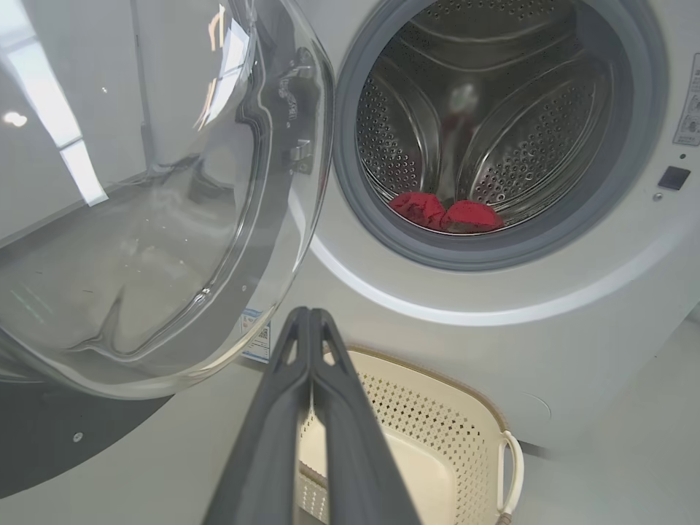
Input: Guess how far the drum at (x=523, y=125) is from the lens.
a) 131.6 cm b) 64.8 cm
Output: b
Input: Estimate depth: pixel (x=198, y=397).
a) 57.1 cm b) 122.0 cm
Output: a
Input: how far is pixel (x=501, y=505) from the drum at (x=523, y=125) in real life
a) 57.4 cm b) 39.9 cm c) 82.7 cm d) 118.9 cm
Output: a
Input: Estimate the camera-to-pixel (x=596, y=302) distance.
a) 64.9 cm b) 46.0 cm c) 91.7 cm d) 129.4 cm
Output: b
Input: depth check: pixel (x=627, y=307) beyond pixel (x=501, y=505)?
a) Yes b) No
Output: a
